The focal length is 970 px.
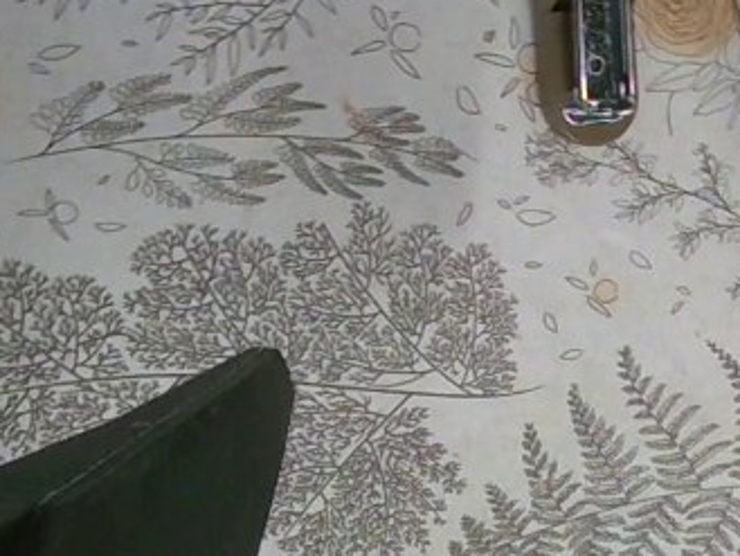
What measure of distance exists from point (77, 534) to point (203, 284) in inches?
7.06

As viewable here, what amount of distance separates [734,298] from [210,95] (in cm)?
16.6

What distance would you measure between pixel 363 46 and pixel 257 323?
8.0 centimetres

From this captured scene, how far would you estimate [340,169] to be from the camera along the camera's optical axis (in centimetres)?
27.0

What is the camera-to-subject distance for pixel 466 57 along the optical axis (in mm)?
268

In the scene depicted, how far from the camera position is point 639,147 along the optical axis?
279 millimetres

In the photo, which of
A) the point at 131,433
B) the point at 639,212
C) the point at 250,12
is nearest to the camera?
the point at 131,433

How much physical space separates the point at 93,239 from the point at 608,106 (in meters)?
0.138

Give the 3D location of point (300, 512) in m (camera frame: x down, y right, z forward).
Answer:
(0.066, -0.018, 0.286)

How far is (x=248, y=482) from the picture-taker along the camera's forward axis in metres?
0.138

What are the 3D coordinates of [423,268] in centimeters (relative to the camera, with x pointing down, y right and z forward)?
(-0.3, 1.6, 27.8)

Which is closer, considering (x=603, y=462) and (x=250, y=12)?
(x=250, y=12)

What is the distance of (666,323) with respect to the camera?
0.290 m

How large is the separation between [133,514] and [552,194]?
19.5 cm

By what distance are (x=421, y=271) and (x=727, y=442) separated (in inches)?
4.58

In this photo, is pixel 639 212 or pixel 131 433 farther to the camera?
pixel 639 212

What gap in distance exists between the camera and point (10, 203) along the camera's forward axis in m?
0.263

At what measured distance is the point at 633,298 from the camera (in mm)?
287

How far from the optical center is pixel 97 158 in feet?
0.863

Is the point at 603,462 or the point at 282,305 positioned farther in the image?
the point at 603,462

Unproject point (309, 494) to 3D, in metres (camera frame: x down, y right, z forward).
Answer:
(0.061, -0.015, 0.286)

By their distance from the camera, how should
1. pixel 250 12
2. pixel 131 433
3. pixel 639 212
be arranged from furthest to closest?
pixel 639 212 > pixel 250 12 > pixel 131 433

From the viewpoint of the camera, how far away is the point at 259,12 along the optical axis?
0.261m
